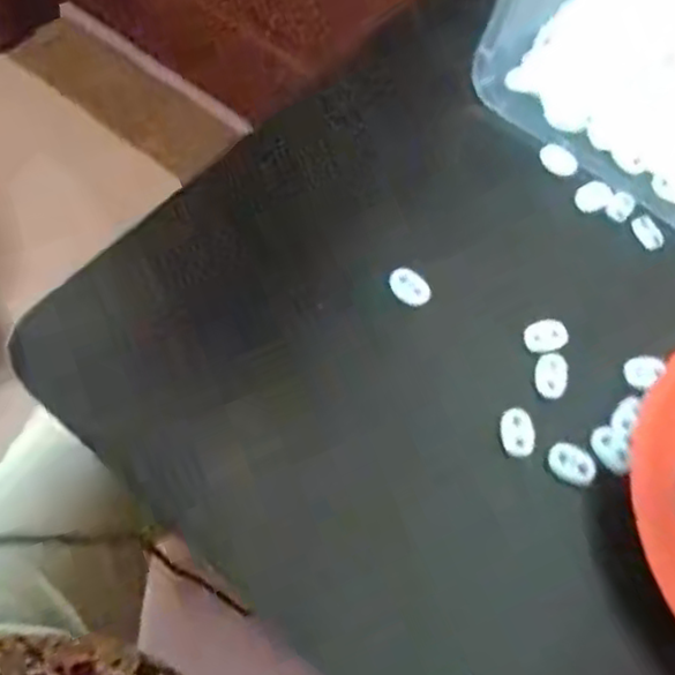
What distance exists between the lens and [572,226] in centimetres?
44.8

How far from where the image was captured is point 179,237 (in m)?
0.43

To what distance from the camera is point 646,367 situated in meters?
0.40

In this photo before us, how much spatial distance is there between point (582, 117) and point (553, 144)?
0.105 ft

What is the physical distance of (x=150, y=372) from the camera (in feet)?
1.49

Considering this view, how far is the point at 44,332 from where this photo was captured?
0.41 metres

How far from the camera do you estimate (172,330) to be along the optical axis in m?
0.45

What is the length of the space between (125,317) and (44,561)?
168mm

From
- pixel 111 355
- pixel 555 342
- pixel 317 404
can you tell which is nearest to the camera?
pixel 555 342

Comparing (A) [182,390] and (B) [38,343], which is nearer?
(B) [38,343]

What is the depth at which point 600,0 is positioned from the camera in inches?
18.83

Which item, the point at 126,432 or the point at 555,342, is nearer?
the point at 555,342

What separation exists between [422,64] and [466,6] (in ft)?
0.13

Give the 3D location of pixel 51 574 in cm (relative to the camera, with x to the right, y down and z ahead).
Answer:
(-18.0, 14.8, 48.5)

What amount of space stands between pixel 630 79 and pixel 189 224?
0.28 meters

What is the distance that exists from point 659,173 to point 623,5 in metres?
0.12

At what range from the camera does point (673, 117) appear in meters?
0.47

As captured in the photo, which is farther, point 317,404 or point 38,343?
point 317,404

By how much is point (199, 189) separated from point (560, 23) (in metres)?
0.25

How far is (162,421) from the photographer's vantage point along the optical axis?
468 mm

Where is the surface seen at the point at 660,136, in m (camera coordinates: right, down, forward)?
(0.194, -0.121, 0.463)

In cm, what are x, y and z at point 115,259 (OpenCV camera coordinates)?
(-12.4, -4.4, 42.6)

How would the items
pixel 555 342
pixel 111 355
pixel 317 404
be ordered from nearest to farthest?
1. pixel 555 342
2. pixel 111 355
3. pixel 317 404
